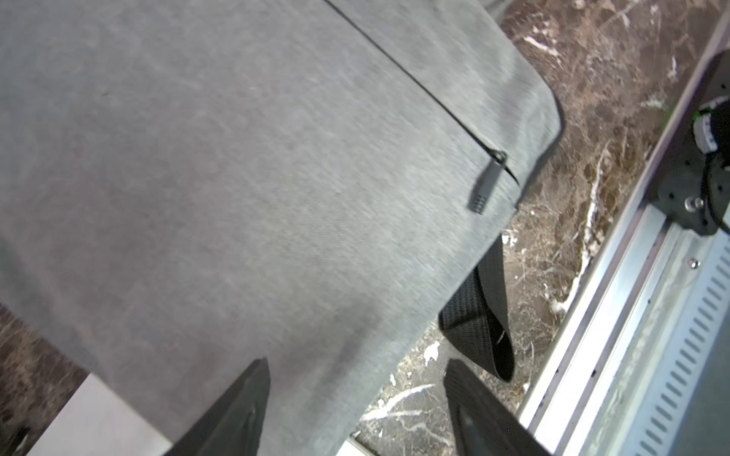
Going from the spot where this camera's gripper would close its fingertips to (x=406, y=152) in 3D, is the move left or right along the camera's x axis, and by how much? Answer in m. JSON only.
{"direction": "right", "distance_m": 0.026}

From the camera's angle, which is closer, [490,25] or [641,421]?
[490,25]

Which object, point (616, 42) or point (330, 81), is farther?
point (616, 42)

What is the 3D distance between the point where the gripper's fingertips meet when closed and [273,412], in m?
0.066

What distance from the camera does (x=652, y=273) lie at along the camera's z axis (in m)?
0.251

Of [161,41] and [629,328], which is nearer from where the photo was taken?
[161,41]

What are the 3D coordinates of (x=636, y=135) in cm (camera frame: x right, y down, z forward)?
(29.6, -9.1, 27.0)

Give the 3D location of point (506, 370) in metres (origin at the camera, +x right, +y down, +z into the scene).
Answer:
(0.116, 0.104, 0.198)

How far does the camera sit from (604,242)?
25.2cm

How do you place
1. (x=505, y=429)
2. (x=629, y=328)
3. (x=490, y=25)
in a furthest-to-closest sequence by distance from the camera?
(x=629, y=328), (x=490, y=25), (x=505, y=429)

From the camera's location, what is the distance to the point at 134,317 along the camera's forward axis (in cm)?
12.7

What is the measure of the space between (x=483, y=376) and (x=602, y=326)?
0.125 meters

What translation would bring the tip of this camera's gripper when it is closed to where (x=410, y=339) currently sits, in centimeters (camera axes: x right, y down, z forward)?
(2.8, 0.6, 4.1)

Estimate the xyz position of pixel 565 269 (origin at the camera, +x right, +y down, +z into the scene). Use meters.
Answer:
(0.200, 0.038, 0.245)

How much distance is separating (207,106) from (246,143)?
26mm

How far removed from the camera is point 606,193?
0.848 ft

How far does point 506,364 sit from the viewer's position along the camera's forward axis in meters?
0.201

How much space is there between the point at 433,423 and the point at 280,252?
0.646ft

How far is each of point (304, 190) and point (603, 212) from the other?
302 millimetres

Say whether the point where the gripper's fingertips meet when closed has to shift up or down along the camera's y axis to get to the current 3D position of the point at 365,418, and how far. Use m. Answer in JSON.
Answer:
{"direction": "down", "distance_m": 0.097}

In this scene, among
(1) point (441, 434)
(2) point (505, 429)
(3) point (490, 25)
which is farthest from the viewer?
(1) point (441, 434)

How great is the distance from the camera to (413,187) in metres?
0.134

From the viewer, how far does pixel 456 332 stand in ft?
0.699

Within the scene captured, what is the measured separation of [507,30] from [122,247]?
1.212 ft

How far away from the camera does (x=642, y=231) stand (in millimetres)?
257

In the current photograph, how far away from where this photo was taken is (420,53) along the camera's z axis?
142 mm
